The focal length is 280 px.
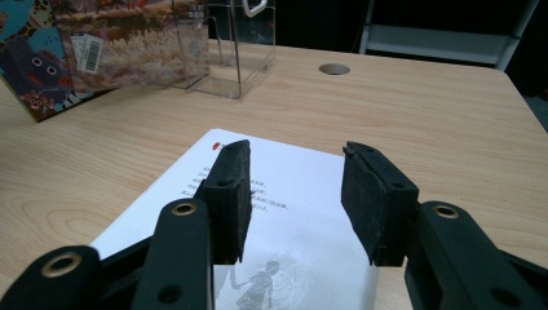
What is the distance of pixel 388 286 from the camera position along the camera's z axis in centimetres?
17.3

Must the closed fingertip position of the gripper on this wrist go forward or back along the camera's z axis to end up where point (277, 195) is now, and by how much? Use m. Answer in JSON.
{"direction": "forward", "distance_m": 0.067}

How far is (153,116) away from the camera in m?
0.340

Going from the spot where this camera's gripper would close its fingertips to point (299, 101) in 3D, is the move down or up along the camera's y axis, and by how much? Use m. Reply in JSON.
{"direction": "up", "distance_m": 0.076}

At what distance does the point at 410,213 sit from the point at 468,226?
0.044ft

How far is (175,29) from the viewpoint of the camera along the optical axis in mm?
378

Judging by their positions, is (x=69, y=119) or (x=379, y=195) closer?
(x=379, y=195)

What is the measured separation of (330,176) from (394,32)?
179.8 centimetres

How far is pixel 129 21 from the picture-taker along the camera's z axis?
1.163 feet

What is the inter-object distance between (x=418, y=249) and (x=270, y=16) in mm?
411

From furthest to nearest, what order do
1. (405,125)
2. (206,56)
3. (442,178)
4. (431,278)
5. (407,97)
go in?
(206,56), (407,97), (405,125), (442,178), (431,278)

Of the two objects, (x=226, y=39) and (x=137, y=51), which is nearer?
(x=137, y=51)

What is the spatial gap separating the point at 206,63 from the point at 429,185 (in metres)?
0.335

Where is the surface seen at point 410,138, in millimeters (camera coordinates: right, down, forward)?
(144, -17, 295)

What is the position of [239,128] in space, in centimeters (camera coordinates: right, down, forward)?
(-3.8, -3.0, 31.6)

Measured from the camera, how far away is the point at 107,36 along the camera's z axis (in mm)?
353

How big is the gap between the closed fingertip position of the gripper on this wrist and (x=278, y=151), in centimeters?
10.4

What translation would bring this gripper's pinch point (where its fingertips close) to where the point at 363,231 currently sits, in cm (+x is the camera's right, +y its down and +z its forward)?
(1.9, 1.7, -2.6)

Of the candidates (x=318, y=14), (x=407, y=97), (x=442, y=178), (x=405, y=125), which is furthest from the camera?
(x=318, y=14)

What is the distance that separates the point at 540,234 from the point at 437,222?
0.209 metres

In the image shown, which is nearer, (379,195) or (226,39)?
(379,195)

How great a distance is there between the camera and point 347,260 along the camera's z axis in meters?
0.144

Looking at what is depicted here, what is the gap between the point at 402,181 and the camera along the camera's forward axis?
0.249ft

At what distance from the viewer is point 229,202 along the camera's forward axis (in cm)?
7.3

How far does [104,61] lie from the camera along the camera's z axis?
36.4 cm

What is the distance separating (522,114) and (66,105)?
0.560 m

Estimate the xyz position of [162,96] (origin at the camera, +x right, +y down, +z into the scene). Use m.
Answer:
(-0.152, -0.080, 0.383)
